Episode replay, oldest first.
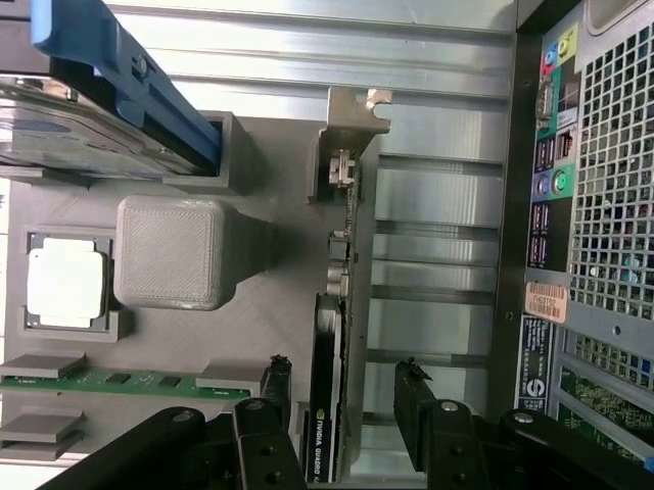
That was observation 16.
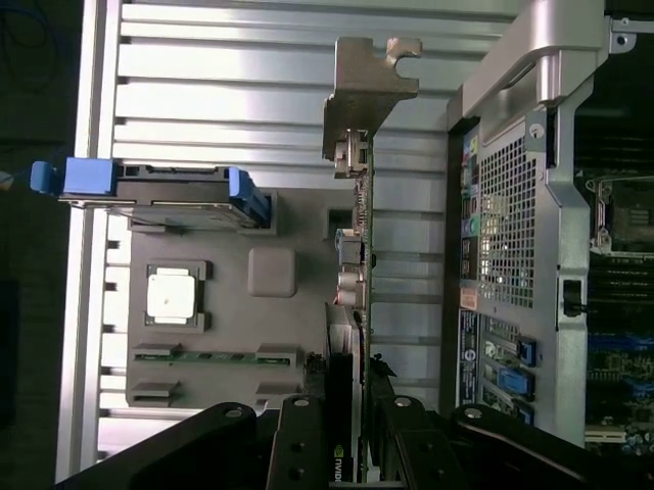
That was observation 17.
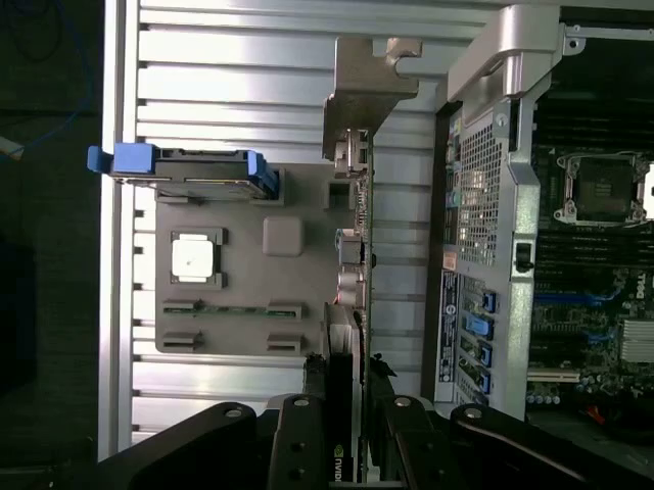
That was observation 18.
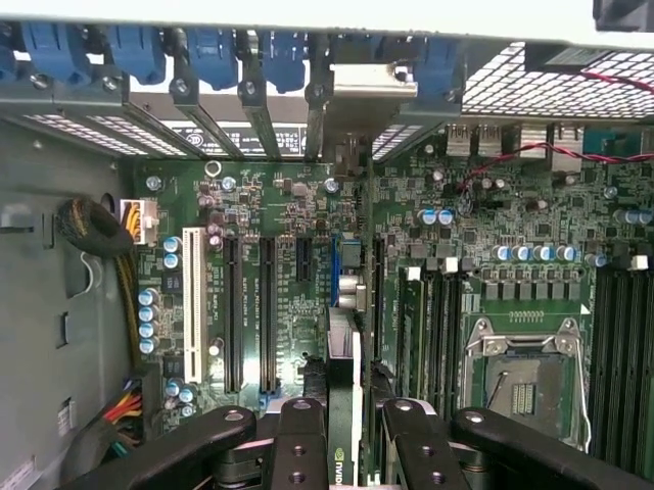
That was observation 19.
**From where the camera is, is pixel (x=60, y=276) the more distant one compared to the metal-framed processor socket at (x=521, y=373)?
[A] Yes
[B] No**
B

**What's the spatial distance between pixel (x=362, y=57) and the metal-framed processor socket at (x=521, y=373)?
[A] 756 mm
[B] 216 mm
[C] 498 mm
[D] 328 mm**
B

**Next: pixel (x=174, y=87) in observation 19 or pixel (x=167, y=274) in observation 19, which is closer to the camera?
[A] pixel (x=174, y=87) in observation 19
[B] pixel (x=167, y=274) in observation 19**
A

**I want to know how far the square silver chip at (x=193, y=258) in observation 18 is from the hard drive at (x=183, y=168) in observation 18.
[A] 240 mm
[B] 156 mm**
B

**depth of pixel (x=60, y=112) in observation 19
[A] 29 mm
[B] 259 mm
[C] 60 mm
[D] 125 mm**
D

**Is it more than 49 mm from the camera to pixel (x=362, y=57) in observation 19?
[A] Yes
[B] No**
A

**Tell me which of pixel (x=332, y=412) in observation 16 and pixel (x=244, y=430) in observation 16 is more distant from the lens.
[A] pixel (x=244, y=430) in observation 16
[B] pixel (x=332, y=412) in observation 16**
B

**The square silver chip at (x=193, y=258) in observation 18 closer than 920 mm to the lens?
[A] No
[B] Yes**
B

